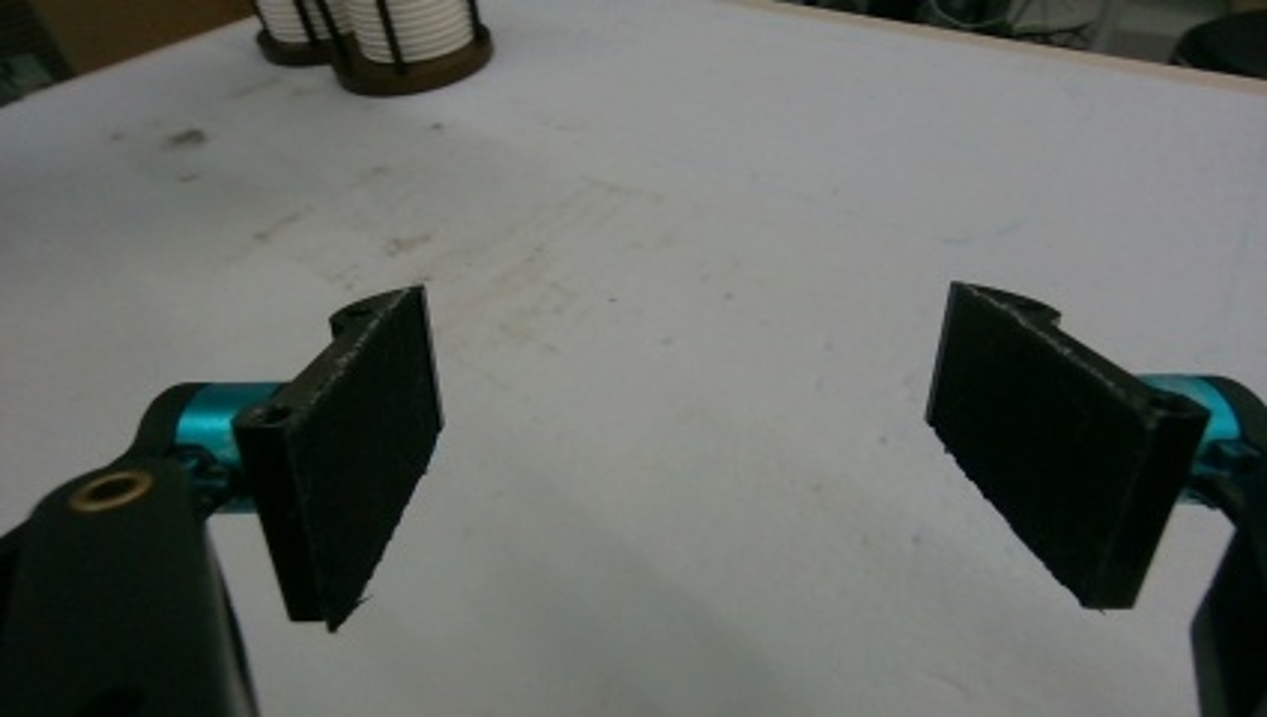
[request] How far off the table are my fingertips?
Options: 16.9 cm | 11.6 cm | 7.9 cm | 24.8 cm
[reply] 7.9 cm
